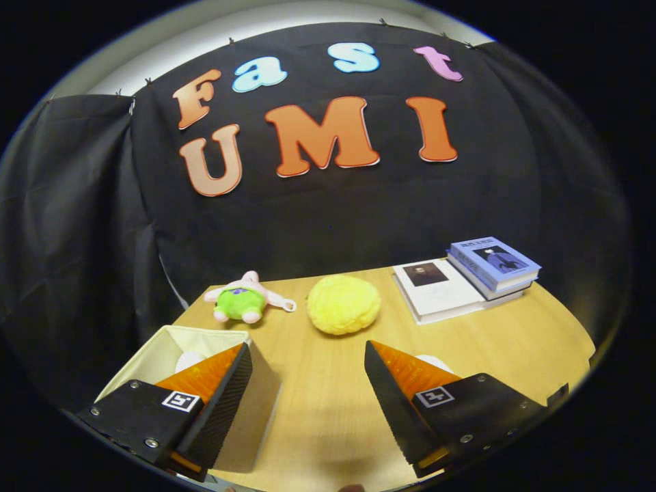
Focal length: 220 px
> What is the true 3D distance from the spot at (282, 268) to the fluffy yellow ball at (343, 304)? A rough figure will do. Reply in plain English.
~0.51 m
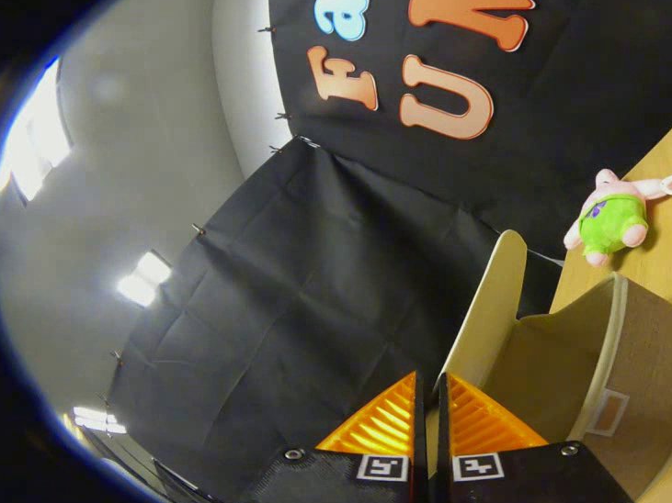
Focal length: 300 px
> What is the true 3D distance from the spot at (336, 92) to the storage box at (644, 374)? A rough figure will do. Reply in plain English.
~1.23 m
